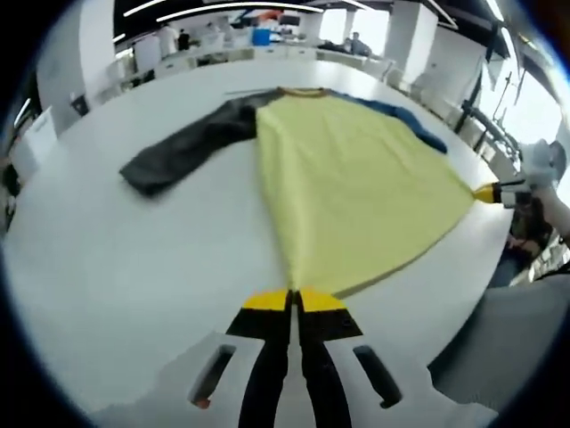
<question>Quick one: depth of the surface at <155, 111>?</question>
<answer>12.8 in</answer>
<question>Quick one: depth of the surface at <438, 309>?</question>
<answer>4.8 in</answer>
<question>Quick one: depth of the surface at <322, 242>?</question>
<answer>6.3 in</answer>
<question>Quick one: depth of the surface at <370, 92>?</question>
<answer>20.1 in</answer>
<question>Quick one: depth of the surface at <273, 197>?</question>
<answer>7.3 in</answer>
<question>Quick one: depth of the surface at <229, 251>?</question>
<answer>5.8 in</answer>
